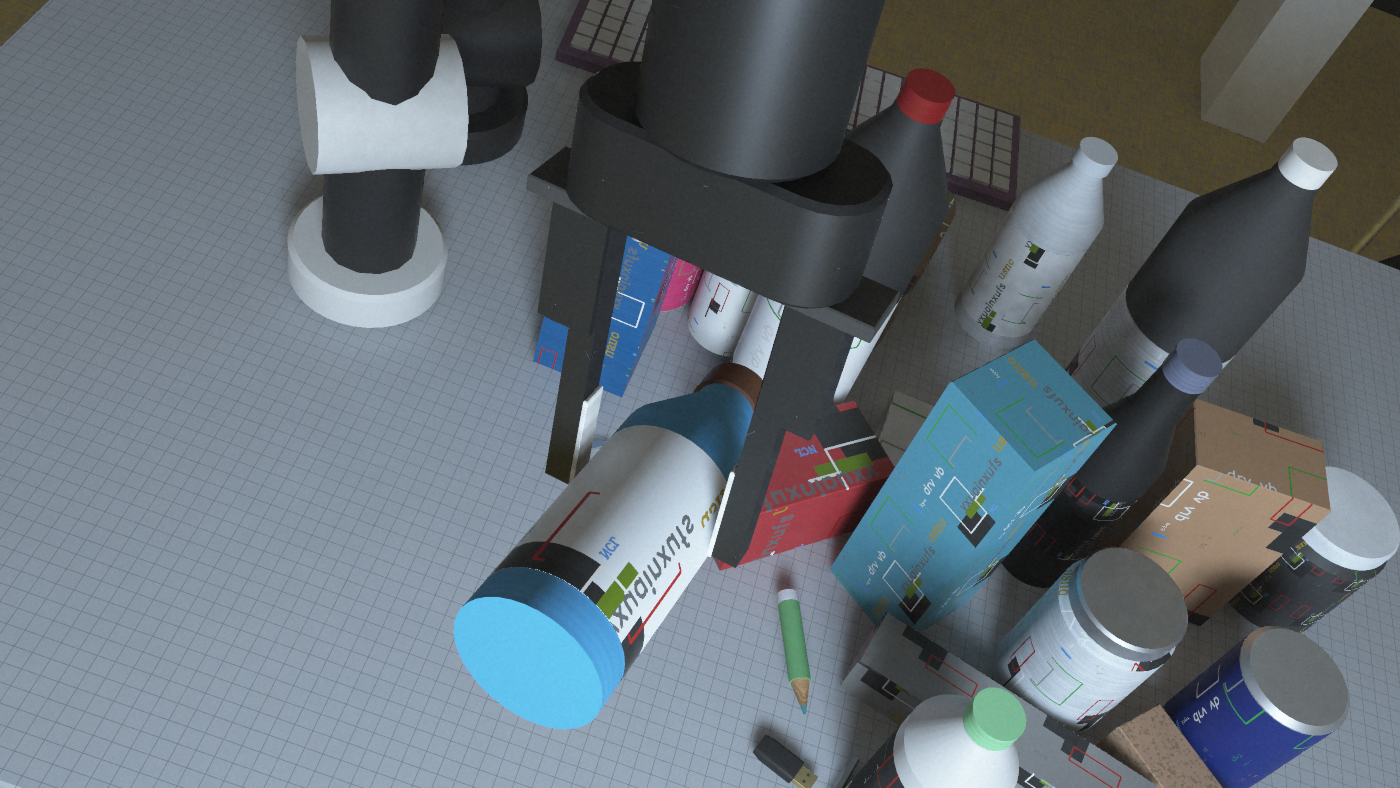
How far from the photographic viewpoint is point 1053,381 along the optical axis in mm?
781

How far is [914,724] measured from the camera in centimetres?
73.1

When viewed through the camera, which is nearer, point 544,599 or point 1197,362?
point 544,599

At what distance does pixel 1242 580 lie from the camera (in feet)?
3.037

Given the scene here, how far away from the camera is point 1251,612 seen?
3.207 feet

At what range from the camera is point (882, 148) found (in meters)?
0.783

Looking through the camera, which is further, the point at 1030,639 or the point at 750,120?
the point at 1030,639

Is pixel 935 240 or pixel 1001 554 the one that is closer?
pixel 1001 554

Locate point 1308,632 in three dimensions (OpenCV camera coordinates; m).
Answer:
(0.457, 0.179, 0.999)

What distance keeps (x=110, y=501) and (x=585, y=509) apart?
497mm

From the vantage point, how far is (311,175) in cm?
102.7

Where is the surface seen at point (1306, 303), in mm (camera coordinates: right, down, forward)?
(567, -85, 1242)

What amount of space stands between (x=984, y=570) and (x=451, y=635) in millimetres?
348

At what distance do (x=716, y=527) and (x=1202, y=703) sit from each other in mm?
530

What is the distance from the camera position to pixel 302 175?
40.35 inches

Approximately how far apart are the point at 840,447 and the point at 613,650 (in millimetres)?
500

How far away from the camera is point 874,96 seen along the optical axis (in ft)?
4.070
